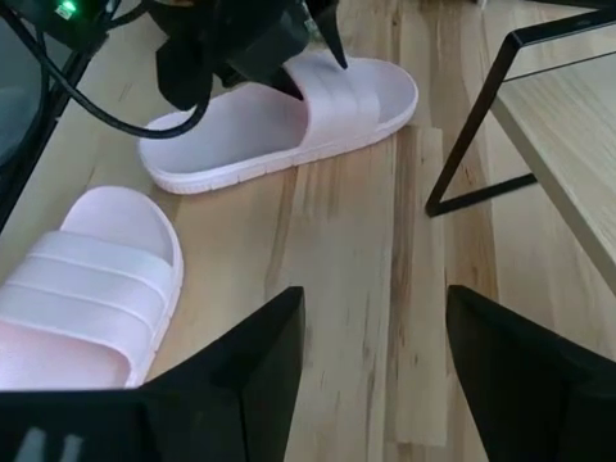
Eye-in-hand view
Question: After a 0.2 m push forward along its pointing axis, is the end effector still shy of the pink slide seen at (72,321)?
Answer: no

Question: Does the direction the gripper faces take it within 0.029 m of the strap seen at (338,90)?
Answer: no

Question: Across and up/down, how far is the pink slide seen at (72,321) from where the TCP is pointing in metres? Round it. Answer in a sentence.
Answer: Lining the jaws up with the pink slide seen at (72,321) requires a translation of 0.17 m left and 0.08 m down.

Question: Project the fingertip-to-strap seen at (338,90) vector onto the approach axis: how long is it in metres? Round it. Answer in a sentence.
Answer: The gripper's remaining advance to be level with the strap seen at (338,90) is 0.27 m.

